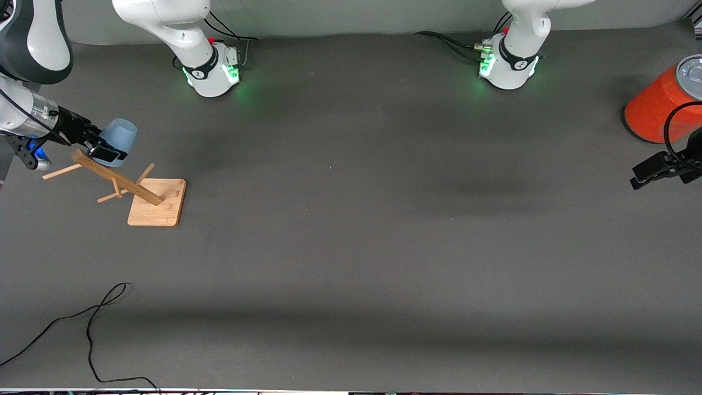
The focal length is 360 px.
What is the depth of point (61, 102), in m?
1.298
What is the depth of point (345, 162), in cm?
115.5
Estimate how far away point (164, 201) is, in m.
1.122
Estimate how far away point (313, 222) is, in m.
1.092
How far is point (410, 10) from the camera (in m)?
1.252
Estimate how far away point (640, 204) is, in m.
1.062
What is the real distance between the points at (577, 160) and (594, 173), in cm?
6.1
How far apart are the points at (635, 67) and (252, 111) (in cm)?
133.5
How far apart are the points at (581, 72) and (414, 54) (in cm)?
57.7
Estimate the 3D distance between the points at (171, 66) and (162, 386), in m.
1.054
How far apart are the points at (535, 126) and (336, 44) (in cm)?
75.0
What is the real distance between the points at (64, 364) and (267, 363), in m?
0.562
